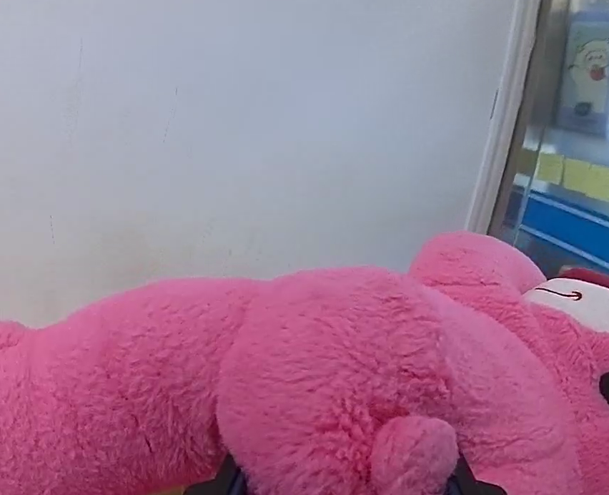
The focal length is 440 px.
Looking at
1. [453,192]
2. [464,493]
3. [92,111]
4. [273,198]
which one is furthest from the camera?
[453,192]

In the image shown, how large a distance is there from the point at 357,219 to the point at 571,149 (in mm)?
545

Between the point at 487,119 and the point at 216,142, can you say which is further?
the point at 487,119

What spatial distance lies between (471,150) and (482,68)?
0.203m

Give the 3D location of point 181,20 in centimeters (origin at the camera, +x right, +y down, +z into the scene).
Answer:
(-21.6, -39.9, 67.1)

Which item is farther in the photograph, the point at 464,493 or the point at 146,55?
the point at 146,55

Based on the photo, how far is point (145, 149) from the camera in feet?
2.366

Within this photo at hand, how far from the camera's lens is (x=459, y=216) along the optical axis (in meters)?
1.013

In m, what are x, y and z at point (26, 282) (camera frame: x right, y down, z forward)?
(-0.518, 0.041, 0.702)

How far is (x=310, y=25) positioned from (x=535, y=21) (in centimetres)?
59.4

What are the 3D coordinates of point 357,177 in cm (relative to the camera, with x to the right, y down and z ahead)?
(10.4, -14.3, 88.5)

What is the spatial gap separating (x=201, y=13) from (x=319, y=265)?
21.77 inches

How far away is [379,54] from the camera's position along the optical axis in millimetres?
814

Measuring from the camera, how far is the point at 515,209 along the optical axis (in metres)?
1.018

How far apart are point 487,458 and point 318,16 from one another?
0.814m

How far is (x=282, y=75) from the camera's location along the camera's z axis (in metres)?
0.767

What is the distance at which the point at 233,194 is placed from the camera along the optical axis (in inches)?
31.75

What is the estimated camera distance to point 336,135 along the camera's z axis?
83.9 centimetres

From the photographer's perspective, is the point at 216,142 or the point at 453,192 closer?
the point at 216,142

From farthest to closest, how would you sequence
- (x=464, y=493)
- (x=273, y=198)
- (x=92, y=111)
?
(x=273, y=198) > (x=92, y=111) > (x=464, y=493)

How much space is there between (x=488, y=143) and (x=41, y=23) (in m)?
0.972

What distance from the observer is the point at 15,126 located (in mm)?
618

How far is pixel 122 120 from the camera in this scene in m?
0.691
